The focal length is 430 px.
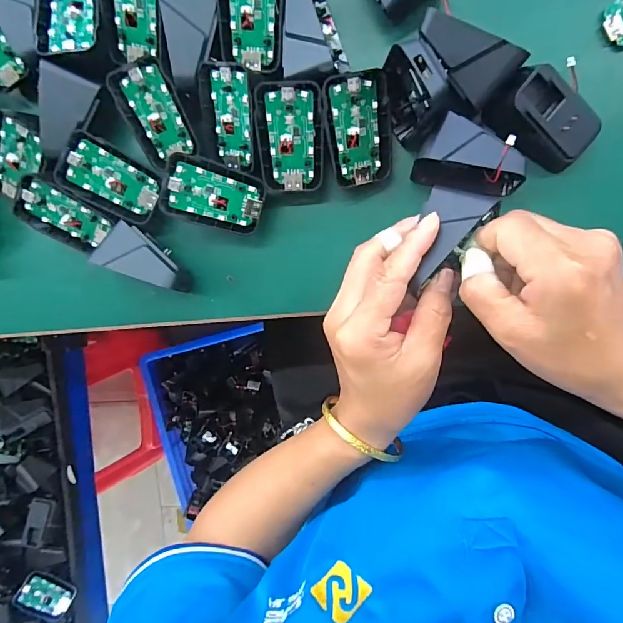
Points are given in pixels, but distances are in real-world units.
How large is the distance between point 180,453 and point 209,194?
843 mm

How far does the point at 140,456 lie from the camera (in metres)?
0.994

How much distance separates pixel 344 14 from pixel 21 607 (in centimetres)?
79.4

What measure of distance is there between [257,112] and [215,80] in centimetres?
3.7

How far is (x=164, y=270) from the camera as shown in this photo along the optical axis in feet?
1.043

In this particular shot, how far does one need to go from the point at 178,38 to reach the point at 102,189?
120mm

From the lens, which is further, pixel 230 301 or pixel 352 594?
pixel 230 301

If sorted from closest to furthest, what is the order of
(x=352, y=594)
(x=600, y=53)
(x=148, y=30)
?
(x=352, y=594), (x=600, y=53), (x=148, y=30)

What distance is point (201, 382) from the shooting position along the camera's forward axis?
3.263 feet

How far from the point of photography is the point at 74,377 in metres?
0.648

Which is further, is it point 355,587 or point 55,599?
point 55,599

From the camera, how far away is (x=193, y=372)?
0.999 meters

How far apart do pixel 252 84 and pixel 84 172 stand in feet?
0.469

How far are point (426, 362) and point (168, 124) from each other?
0.804 feet

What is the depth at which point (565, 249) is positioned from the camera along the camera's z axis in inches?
7.81

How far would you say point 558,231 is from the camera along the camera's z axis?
0.210 metres

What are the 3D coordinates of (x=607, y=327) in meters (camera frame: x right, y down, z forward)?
(0.141, 0.007, 0.199)

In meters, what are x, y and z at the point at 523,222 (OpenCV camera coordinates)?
(0.110, -0.046, 0.216)

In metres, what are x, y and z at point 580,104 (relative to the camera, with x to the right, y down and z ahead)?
(0.167, -0.128, 0.256)

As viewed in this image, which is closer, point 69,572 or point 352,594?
point 352,594

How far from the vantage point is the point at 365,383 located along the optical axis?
24.7 centimetres

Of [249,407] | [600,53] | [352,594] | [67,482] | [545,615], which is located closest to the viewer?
[545,615]

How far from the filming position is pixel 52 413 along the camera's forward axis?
0.607m
